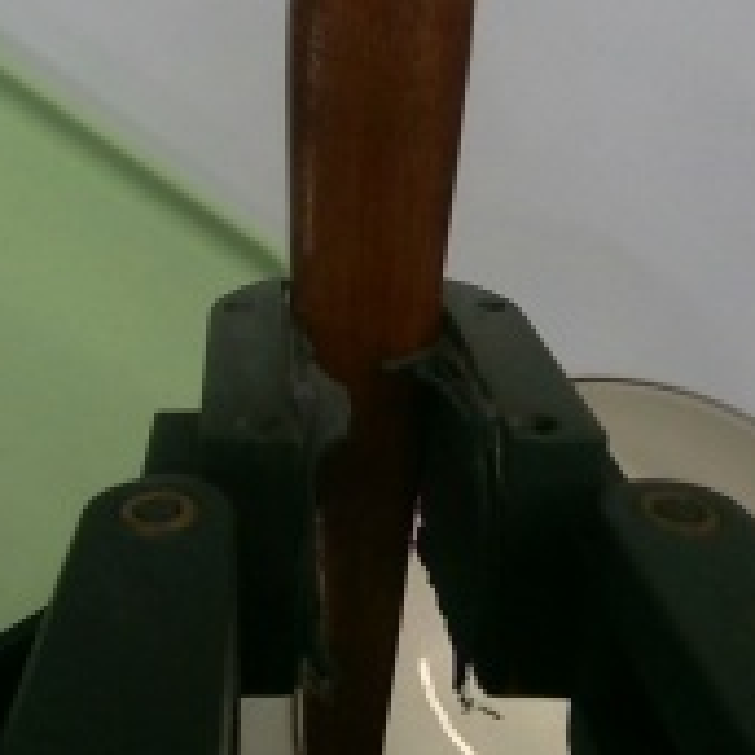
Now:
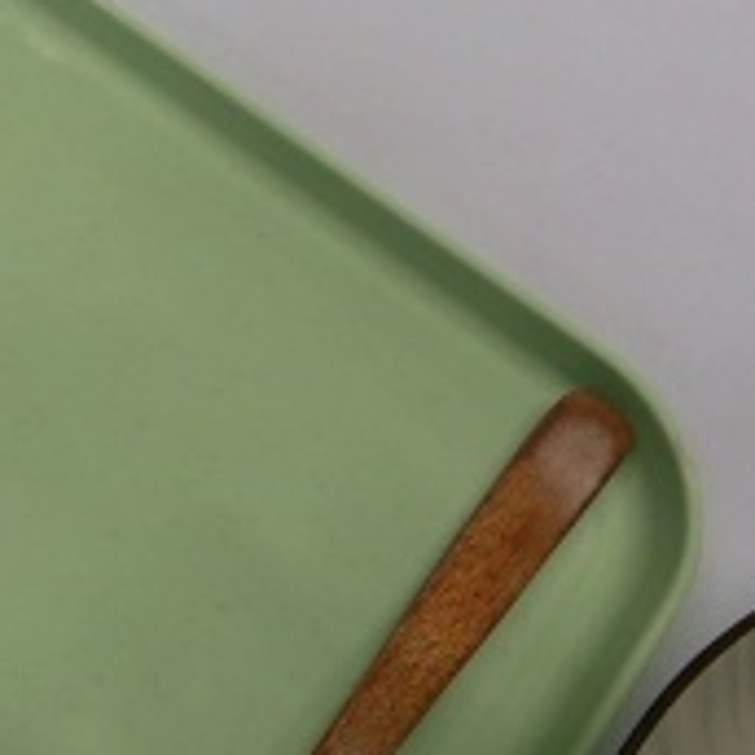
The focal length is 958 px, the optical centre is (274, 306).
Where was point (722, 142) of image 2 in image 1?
hidden
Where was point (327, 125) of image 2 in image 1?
[70, 44]
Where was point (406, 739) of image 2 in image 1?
hidden
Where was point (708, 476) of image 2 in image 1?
hidden
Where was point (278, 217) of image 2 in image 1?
[29, 142]
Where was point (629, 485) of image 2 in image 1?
hidden
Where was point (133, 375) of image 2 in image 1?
out of view
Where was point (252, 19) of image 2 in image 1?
out of view
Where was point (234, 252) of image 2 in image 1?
out of view
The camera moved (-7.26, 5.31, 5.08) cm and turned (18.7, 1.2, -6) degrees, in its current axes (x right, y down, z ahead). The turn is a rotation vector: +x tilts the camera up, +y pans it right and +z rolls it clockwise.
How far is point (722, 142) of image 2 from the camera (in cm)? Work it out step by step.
Same point in image 1: hidden, so can't triangulate
Depth ~ 23.3 cm
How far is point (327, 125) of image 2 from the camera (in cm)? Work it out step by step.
Same point in image 1: (70, 44)
Lens distortion: small
Without the rotation = (70, 44) rotated by (-18.7, -1.2, 6) degrees = (68, 342)
Disparity in x = 68 - 327 = -259 px
Pixels from centre = 68 - 274 = -206 px
Depth = (focal length * move right - pixels from centre * move ahead) / disparity = (958 * (-7.26) - (-206) * 5.08) / (-259) = (-6955.08 - (-1046.48)) / (-259) = -5908.6 / (-259) = 22.8 cm
